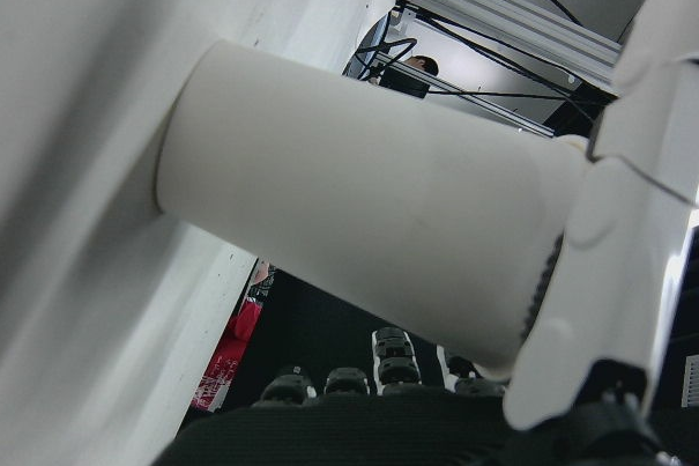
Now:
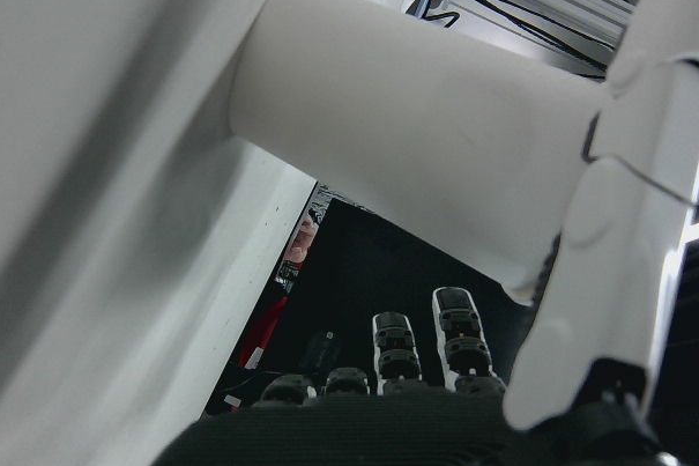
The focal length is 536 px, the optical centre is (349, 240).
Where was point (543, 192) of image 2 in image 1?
[503, 283]
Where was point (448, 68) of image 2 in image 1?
[396, 147]
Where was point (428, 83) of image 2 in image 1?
[374, 165]
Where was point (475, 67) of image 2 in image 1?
[425, 144]
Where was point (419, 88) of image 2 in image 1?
[365, 170]
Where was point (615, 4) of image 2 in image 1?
[569, 28]
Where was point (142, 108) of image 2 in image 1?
[30, 228]
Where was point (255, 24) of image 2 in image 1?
[181, 100]
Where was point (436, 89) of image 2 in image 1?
[383, 171]
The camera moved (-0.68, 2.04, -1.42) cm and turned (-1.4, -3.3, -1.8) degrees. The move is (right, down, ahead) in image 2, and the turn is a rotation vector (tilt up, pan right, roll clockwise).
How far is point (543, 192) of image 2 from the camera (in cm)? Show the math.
Same point in image 1: (503, 283)
Lens distortion: small
Without the rotation = (503, 283) rotated by (1.4, 3.3, 1.8) degrees = (535, 276)
Shift in y = 276 − 192 = 84 px
Pixels from centre = 276 − 240 = 36 px
Depth = (focal length × move down − pixels from centre × move ahead) / shift = (536 × 2.04 − 36 × (-1.42)) / 84 = (1093.44 − (-51.12)) / 84 = 1144.56 / 84 = 13.6 cm
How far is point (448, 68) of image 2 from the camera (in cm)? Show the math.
Same point in image 1: (396, 147)
Lens distortion: small
Without the rotation = (396, 147) rotated by (1.4, 3.3, 1.8) degrees = (431, 135)
Shift in y = 135 − 68 = 67 px
Pixels from centre = 135 − 240 = -105 px
Depth = (focal length × move down − pixels from centre × move ahead) / shift = (536 × 2.04 − (-105) × (-1.42)) / 67 = (1093.44 − 149.1) / 67 = 944.34 / 67 = 14.1 cm
